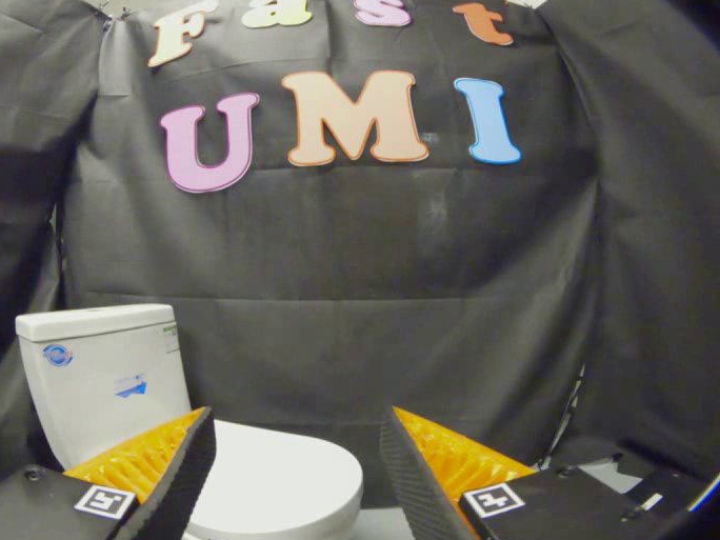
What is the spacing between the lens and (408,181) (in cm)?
78.2

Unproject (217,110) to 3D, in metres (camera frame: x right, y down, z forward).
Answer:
(-0.365, -0.505, 0.782)

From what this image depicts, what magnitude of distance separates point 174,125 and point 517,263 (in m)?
1.010

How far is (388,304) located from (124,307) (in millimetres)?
581

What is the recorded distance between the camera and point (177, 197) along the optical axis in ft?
2.655

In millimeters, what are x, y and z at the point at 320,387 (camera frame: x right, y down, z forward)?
(-90, 333, 801)

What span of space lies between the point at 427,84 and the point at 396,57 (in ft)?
0.425

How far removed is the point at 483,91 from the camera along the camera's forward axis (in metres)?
0.760

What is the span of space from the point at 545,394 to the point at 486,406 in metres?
0.183

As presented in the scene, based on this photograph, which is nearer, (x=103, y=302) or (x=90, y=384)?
(x=90, y=384)

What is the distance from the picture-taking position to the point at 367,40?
76.3 cm

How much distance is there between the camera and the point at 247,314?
0.802 metres

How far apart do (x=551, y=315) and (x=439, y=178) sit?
47.3 cm

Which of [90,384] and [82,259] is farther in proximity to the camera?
[82,259]

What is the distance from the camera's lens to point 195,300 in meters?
0.804

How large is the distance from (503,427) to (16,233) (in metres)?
1.462

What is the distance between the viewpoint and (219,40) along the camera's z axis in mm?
756

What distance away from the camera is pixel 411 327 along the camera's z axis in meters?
0.803

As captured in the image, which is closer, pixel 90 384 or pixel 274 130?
pixel 90 384

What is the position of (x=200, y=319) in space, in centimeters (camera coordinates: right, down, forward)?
(-40.1, 14.4, 80.0)

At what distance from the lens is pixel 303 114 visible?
2.516ft
